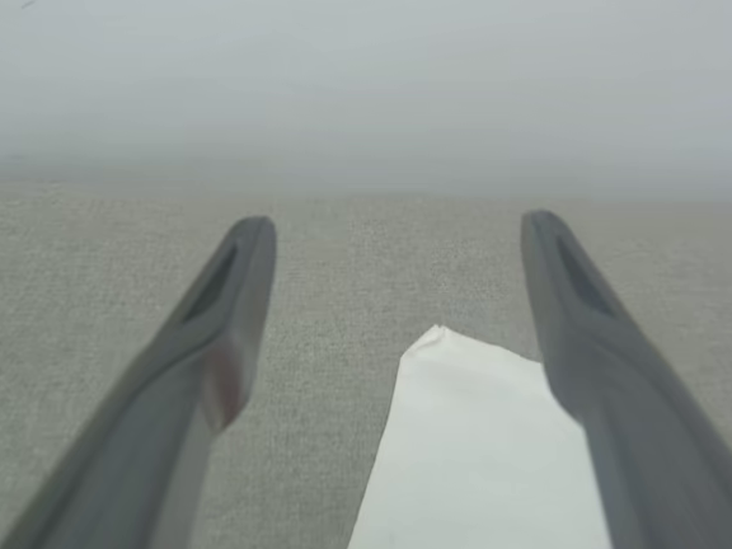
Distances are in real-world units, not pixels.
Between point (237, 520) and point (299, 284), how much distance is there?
12.3 cm

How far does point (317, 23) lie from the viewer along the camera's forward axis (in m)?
0.47

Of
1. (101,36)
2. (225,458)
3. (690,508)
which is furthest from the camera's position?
(101,36)

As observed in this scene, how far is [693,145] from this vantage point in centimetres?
56.5

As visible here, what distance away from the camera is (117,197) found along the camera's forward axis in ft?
1.25

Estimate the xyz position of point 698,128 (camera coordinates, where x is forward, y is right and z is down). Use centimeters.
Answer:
(55.1, 31.2, -13.5)

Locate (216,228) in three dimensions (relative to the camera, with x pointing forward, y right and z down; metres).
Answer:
(0.365, -0.085, -0.027)

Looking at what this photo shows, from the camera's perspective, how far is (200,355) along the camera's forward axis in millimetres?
79

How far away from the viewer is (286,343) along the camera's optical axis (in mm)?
308

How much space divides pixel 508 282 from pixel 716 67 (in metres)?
0.33

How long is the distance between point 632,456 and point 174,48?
1.610 feet

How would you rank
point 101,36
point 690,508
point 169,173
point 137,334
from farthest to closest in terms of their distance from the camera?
point 169,173 → point 101,36 → point 137,334 → point 690,508

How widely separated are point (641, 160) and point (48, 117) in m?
0.53

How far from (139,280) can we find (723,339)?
0.31 m

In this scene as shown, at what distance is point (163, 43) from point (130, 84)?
4.9cm

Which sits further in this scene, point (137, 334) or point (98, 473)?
point (137, 334)

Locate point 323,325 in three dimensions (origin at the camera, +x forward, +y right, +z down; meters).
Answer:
(0.317, -0.021, 0.024)

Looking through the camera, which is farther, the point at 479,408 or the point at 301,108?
the point at 301,108

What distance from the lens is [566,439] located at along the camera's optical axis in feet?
0.92

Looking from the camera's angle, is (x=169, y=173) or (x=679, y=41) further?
(x=169, y=173)

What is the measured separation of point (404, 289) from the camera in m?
0.34

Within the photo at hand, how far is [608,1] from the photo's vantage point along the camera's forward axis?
0.46 meters

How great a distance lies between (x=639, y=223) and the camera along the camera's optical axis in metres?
0.40
